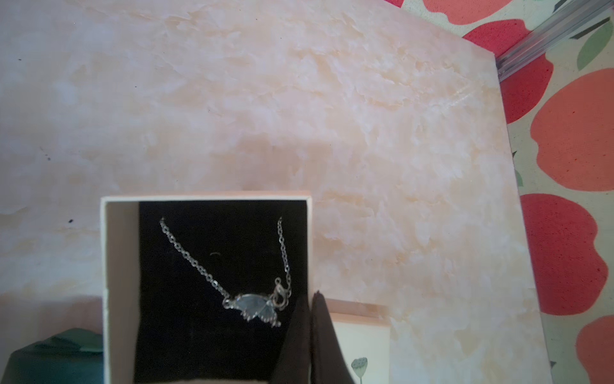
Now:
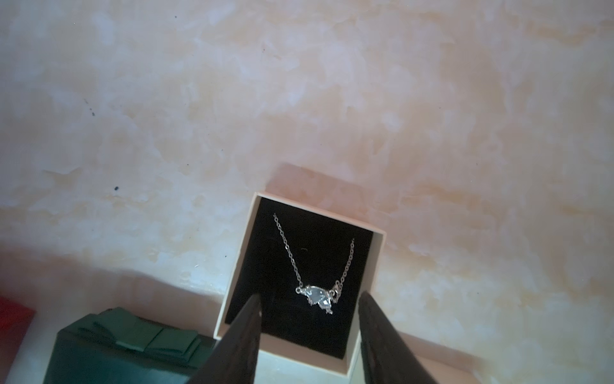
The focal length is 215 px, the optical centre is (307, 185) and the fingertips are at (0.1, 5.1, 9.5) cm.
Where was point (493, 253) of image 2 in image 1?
[375, 231]
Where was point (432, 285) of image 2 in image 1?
[343, 260]
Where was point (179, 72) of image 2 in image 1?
[138, 124]
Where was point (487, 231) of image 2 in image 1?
[369, 217]
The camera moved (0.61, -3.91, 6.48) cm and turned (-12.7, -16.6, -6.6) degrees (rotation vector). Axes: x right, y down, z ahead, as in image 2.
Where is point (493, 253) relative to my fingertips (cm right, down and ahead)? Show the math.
Match in image 1: (375, 231)
Lens distortion: small
Corrected for the turn = (375, 231) rotated by (12.7, 16.6, 6.6) degrees = (446, 198)
Parallax in y = 198 - 253 = -55 px
Pixels from centre = 198 - 185 = 13 px
Depth = (focal length · move down - pixels from centre · move ahead) / parallax = (215 · (-3.91) - 13 · 6.48) / (-55) = (-840.65 - 84.24) / (-55) = -924.89 / (-55) = 16.8 cm
Right of the camera ≈ 14.5 cm
Down from the camera ≈ 5.0 cm
From the fingertips = (right, down, depth) - fingertips = (14.5, 5.0, 16.8) - (0.1, 5.1, 9.5) = (14.4, -0.1, 7.3) cm
Between the fingers? no
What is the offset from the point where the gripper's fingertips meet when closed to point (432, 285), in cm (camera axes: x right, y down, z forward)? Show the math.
Match in image 1: (343, 260)
Lens distortion: small
Corrected for the turn = (343, 260) rotated by (12.7, 16.6, 6.6) degrees = (402, 221)
Parallax in y = 221 - 285 = -64 px
Pixels from centre = 221 - 185 = 36 px
Depth = (focal length · move down - pixels from centre · move ahead) / parallax = (215 · (-3.91) - 36 · 6.48) / (-64) = (-840.65 - 233.28) / (-64) = -1073.93 / (-64) = 16.8 cm
Right of the camera ≈ 9.8 cm
Down from the camera ≈ 7.3 cm
From the fingertips = (right, down, depth) - fingertips = (9.8, 7.3, 16.8) - (0.1, 5.1, 9.5) = (9.7, 2.2, 7.3) cm
Between the fingers? no
